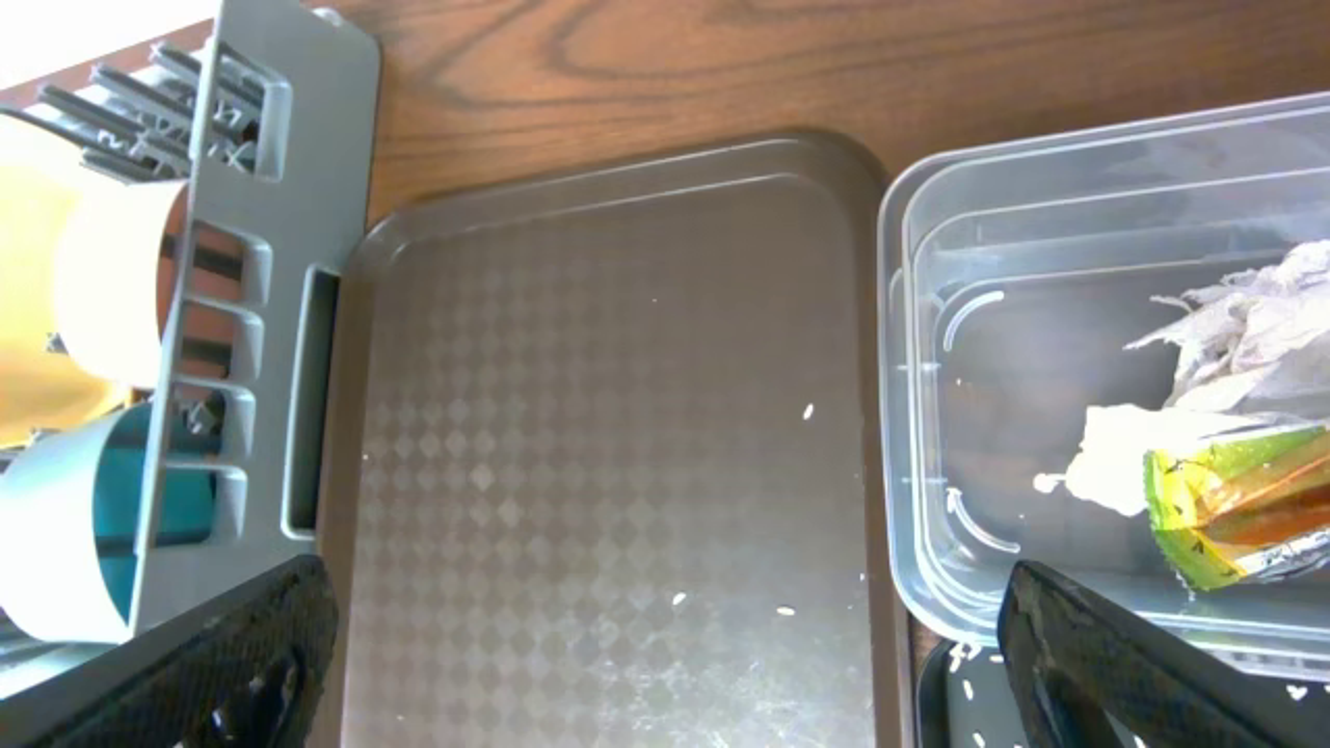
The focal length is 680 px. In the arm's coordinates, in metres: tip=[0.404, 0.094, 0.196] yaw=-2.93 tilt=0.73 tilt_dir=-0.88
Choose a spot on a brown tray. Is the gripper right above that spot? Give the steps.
Brown tray: pixel (603, 522)
Going straight down, the gripper lands at: (844, 549)
Error right in the picture ≈ -0.110 m
Error up in the picture ≈ 0.009 m
Picture right, in the arm's axes = (cos(yaw), sin(yaw)) = (cos(-2.93), sin(-2.93)) = (-0.978, -0.210)
Picture up, in the arm's axes = (-sin(yaw), cos(yaw)) = (0.210, -0.978)
Move = error right × picture right + error up × picture up = -0.110 × (-0.978, -0.210) + 0.009 × (0.210, -0.978) = (0.109, 0.014) m
Target = tip + move = (0.404, 0.094) + (0.109, 0.014) = (0.513, 0.108) m
Length of the move = √(0.109² + 0.014²) = 0.110 m
Lined up (within 0.02 m)? 0.110 ≥ 0.02, so no
